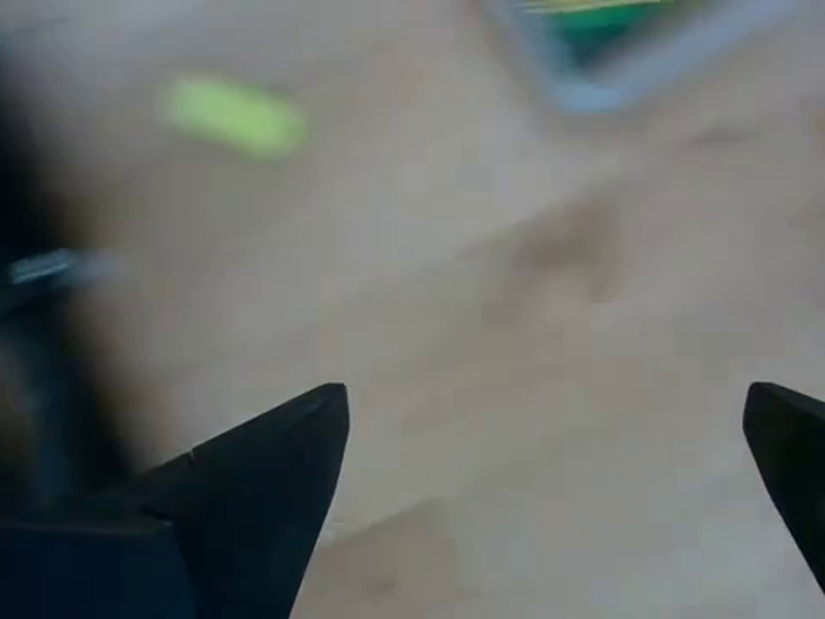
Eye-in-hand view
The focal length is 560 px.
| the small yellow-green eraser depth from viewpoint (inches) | 9.4 |
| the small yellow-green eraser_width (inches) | 1.1 |
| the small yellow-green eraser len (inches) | 2.4 |
